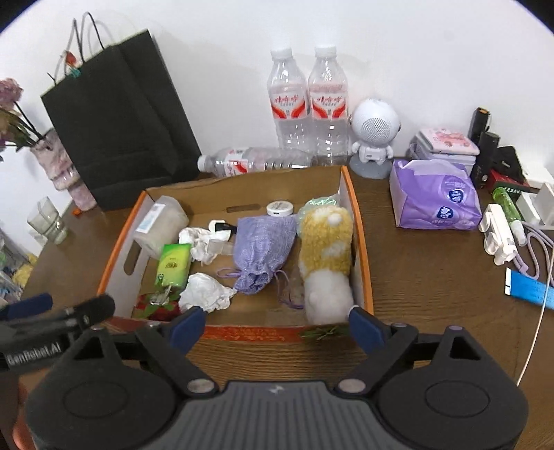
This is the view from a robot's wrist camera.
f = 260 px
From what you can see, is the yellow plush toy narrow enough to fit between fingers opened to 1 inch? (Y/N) N
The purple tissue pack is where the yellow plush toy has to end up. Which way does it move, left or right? Right
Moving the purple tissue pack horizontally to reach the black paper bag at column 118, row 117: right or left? Left
